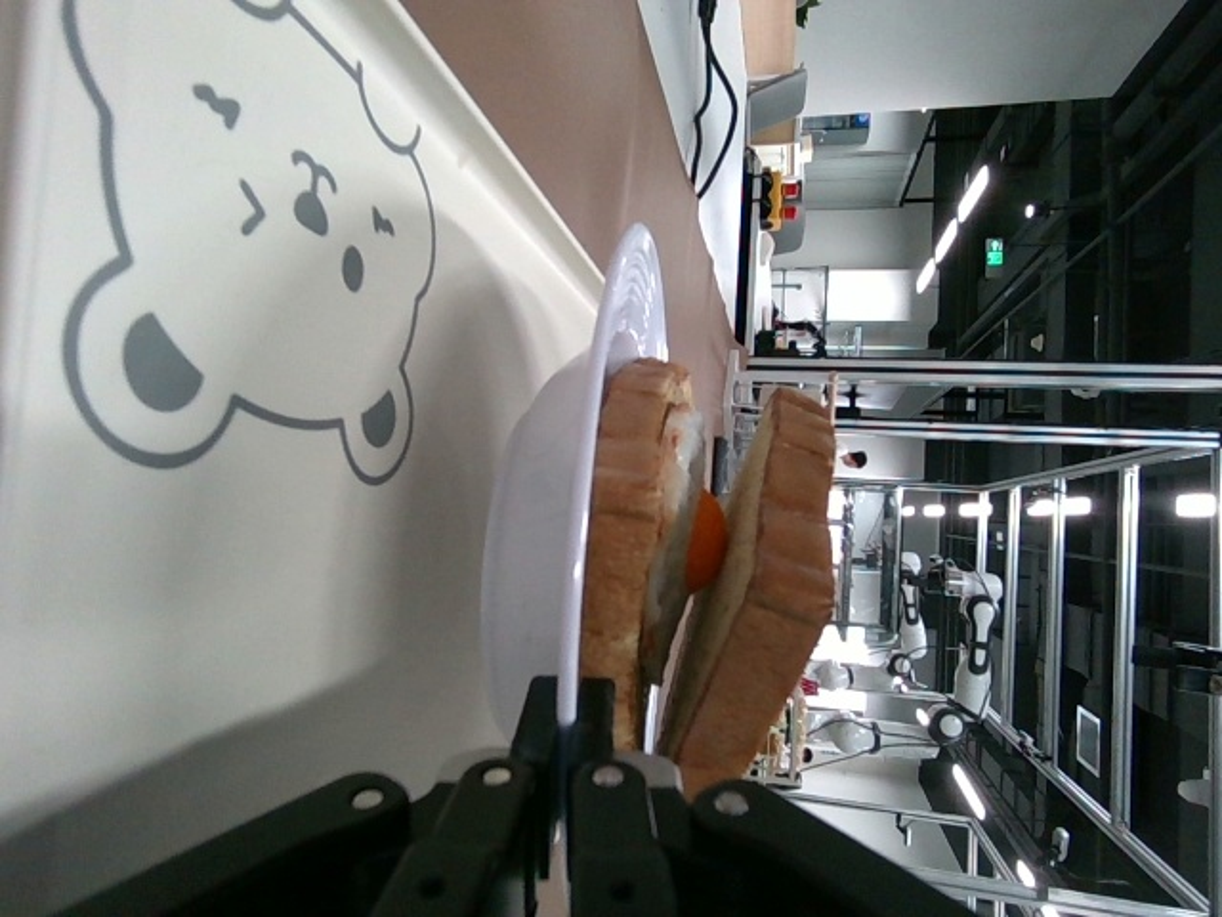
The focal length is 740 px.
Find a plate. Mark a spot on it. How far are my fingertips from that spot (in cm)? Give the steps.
Where the fingertips would meet: pixel (570, 747), depth: about 16.4 cm
Plate: pixel (541, 495), depth: about 15.8 cm
Ahead = object depth - fingertip depth = 15.8 - 16.4 = -0.6 cm
Right of the fingertips: about -0.6 cm
Down from the fingertips: about -5.6 cm
Straight-line distance = sqrt(ahead^2 + right^2 + down^2) = sqrt((-0.6)^2 + (-0.6)^2 + (-5.6)^2) = 5.7 cm
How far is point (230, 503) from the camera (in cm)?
14.1
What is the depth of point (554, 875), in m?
0.292
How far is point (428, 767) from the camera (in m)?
0.225
